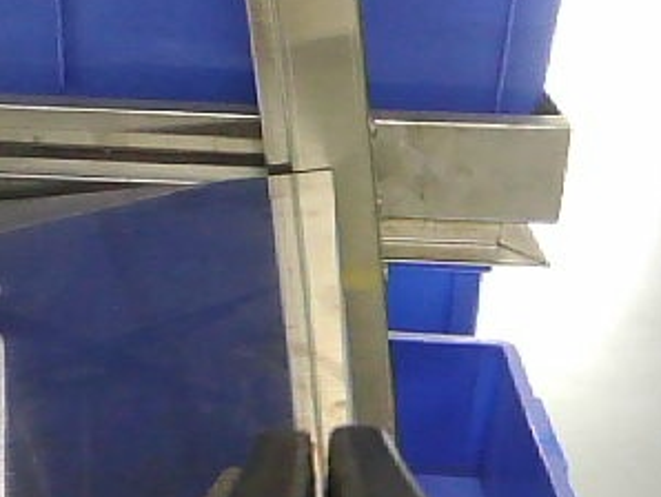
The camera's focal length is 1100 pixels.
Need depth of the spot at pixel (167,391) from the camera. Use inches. 18
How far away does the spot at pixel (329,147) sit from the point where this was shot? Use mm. 650
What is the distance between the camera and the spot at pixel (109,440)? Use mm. 423
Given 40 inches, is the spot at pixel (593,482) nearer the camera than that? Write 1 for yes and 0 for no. 0
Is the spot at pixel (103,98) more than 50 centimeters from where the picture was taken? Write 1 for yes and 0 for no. 1
